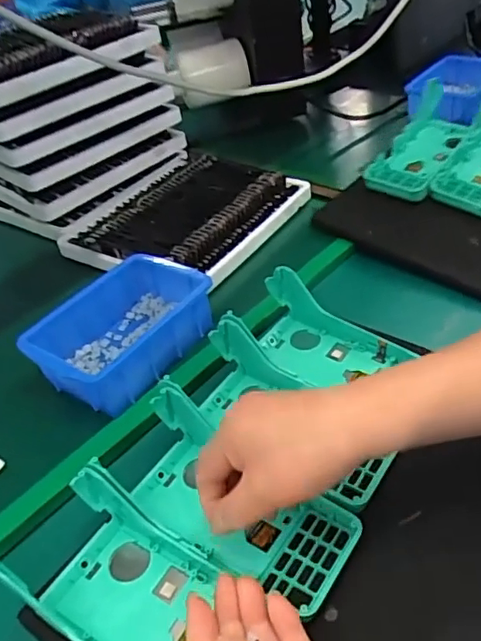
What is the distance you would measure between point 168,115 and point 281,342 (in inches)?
15.55

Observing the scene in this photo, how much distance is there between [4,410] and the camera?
1.601 ft

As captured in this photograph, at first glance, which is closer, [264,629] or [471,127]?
[264,629]

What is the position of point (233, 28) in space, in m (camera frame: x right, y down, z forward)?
(-0.008, -0.424, 0.851)

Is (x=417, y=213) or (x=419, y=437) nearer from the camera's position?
(x=419, y=437)

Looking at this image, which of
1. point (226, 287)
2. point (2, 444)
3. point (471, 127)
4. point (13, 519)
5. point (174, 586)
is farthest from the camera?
point (471, 127)

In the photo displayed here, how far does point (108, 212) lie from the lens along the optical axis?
2.260ft

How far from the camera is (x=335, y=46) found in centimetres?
103.5

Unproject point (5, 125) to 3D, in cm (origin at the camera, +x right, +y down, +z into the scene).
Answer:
(-24.1, -20.0, 61.0)

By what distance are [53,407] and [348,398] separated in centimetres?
28.3

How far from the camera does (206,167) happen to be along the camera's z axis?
0.725 meters

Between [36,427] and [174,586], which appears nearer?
[174,586]

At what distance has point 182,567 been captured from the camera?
351 millimetres

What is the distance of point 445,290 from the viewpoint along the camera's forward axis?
537mm

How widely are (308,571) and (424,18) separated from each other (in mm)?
715

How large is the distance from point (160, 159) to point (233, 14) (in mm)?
257

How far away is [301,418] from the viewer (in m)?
0.295

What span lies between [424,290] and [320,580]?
311mm

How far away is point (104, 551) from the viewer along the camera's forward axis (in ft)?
1.211

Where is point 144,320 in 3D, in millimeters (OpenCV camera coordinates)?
(-90, 1, 536)

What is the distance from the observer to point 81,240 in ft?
2.104

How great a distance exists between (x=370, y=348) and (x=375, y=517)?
0.509 feet

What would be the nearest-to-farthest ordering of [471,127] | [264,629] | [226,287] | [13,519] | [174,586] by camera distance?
[264,629], [174,586], [13,519], [226,287], [471,127]
